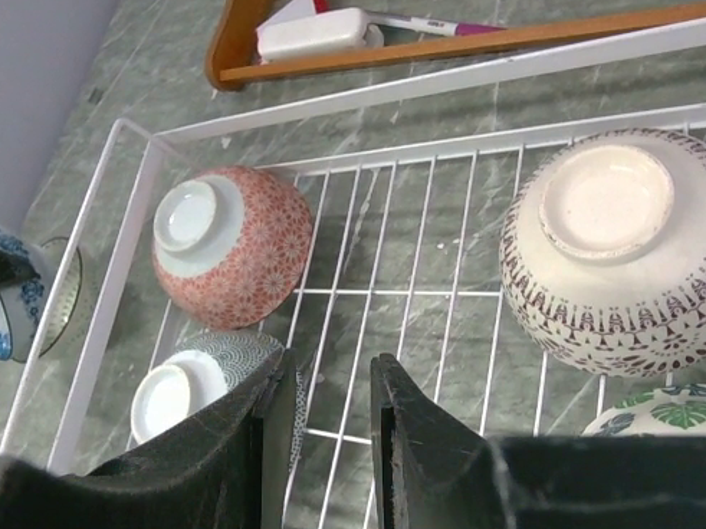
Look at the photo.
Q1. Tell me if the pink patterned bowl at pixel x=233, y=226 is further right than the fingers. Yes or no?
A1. no

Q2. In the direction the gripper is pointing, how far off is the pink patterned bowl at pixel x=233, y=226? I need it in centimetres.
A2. 16.5 centimetres

